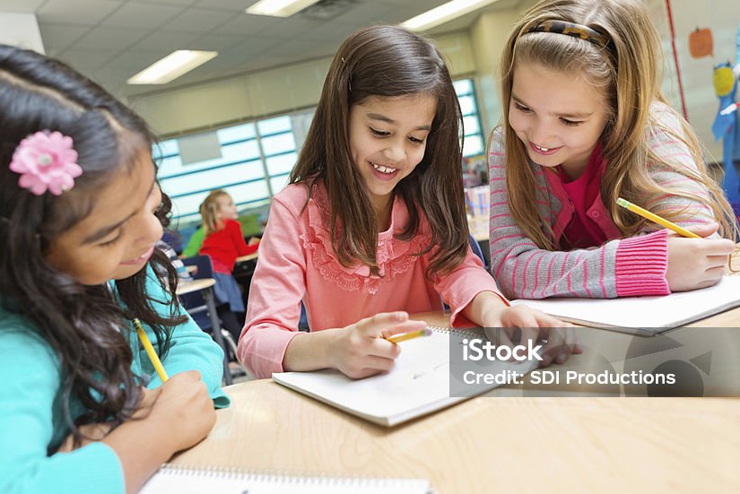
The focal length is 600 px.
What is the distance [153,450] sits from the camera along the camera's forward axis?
0.57 meters

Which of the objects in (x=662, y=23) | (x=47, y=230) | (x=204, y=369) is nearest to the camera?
(x=47, y=230)

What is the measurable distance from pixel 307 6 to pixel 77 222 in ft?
19.1

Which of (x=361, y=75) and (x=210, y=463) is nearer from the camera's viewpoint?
(x=210, y=463)

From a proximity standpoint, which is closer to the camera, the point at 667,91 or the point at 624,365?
the point at 624,365

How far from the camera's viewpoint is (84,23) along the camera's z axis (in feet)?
16.7

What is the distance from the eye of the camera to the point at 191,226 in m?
7.92

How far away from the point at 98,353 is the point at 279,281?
1.62 feet

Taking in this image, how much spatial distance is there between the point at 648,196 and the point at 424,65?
0.48 metres

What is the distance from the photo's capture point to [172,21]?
5.43m

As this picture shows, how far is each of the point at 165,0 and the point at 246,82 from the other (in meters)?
3.01

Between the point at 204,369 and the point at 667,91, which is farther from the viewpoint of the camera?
the point at 667,91

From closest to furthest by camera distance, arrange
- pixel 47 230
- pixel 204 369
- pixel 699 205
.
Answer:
pixel 47 230, pixel 204 369, pixel 699 205

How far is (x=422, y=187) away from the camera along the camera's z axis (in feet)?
4.11

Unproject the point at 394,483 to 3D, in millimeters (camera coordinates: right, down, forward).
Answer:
(19, 184, 463)

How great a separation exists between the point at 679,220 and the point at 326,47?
7044 millimetres

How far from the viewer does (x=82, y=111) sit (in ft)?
2.02

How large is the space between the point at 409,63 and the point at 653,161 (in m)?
0.50

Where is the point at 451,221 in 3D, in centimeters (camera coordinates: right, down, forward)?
(17, -5, 125)

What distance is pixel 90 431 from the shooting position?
598 mm

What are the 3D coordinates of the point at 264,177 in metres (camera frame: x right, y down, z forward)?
(-1.44, -0.94, 8.19)

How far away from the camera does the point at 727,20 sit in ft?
13.4

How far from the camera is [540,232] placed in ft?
4.10
